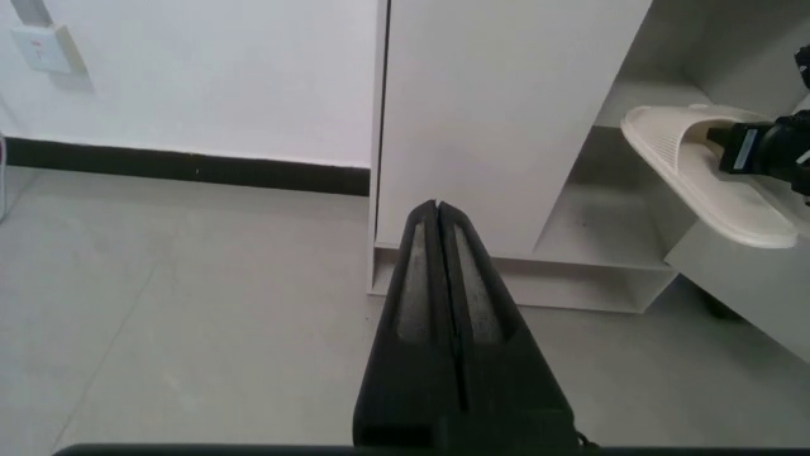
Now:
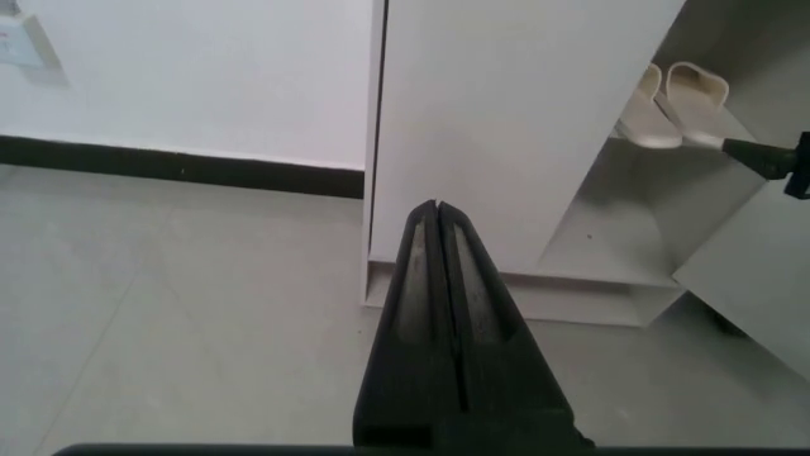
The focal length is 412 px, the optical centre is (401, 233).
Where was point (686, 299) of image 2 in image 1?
[679, 282]
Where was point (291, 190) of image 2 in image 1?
[299, 189]
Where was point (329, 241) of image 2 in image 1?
[336, 235]
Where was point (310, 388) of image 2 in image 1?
[320, 369]
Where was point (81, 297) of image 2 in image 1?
[101, 287]
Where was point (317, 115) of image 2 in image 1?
[324, 116]
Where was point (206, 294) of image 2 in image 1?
[220, 284]
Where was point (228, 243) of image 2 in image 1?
[240, 238]
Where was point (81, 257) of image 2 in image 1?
[101, 251]
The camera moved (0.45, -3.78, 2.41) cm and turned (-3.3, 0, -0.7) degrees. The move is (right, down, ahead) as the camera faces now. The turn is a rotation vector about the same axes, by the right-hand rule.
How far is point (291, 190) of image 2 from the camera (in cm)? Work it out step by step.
Same point in image 1: (299, 189)
Lens distortion: small
With the camera's turn undone = (299, 189) rotated by (3.3, 0, 0.7) degrees = (299, 164)
Parallax in y = 164 - 190 = -26 px
Pixels from centre = 164 - 233 = -69 px
Depth = (focal length · move down - pixels from centre · move ahead) / parallax = (412 · (-3.78) - (-69) · 2.41) / (-26) = (-1557.36 - (-166.29)) / (-26) = -1391.07 / (-26) = 53.5 cm
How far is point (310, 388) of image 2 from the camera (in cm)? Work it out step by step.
Same point in image 1: (320, 369)
Lens distortion: small
With the camera's turn undone = (320, 369) rotated by (3.3, 0, 0.7) degrees = (320, 342)
Parallax in y = 342 - 388 = -46 px
Pixels from centre = 342 - 233 = 109 px
Depth = (focal length · move down - pixels from centre · move ahead) / parallax = (412 · (-3.78) - 109 · 2.41) / (-46) = (-1557.36 - 262.69) / (-46) = -1820.05 / (-46) = 39.6 cm
